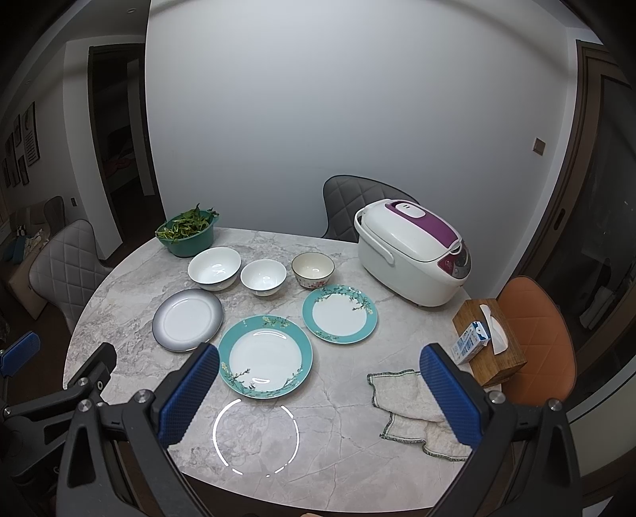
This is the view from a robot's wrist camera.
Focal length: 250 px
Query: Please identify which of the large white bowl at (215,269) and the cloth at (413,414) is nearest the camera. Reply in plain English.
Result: The cloth is closer.
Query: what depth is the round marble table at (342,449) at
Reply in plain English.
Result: Depth: 35.0 cm.
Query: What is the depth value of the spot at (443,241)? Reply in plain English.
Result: Depth: 51.8 cm.
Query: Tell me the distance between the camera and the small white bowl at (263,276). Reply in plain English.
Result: The small white bowl at (263,276) sits about 65.5 cm away.
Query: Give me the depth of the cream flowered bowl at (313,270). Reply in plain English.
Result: The camera is 68.0 cm from the cream flowered bowl at (313,270).
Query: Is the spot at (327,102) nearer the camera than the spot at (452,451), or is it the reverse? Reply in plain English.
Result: The spot at (452,451) is nearer the lens.
